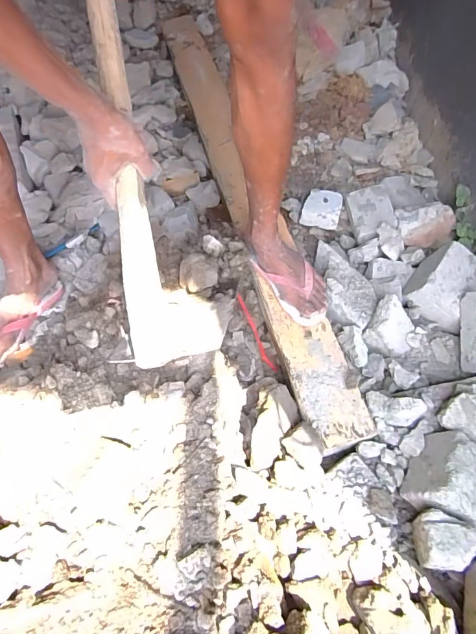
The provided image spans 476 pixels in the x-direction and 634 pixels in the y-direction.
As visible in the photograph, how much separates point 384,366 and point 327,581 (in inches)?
15.55

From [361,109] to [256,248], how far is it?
724 millimetres

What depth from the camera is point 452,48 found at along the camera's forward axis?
40.68 inches

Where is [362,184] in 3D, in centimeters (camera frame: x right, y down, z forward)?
(35.2, -37.4, 111.2)

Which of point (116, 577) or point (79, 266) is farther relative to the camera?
point (79, 266)

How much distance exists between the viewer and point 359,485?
0.650 m

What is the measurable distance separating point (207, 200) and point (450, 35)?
76.4 centimetres

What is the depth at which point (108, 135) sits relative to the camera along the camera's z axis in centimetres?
46.7

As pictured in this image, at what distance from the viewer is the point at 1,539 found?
53.8 cm

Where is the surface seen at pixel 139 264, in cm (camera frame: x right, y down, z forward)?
(-13.2, -7.1, 52.9)

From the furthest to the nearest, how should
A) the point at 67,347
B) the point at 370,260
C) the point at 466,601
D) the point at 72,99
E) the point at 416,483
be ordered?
the point at 370,260 > the point at 67,347 > the point at 416,483 > the point at 466,601 > the point at 72,99

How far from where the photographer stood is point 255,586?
516 millimetres

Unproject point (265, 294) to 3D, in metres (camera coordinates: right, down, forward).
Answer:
(0.059, -0.048, 0.843)

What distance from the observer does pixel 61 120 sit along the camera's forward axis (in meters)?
1.076

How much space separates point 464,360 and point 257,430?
0.439 meters

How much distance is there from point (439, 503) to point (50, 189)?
112.0 cm

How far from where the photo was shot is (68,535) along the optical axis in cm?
58.0

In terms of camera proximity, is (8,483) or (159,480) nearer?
(8,483)

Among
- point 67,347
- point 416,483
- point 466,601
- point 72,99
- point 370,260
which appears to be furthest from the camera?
point 370,260

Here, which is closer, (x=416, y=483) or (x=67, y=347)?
(x=416, y=483)

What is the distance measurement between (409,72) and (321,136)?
15.41 inches

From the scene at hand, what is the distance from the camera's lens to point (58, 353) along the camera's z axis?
2.464 ft

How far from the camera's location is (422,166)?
3.647 feet
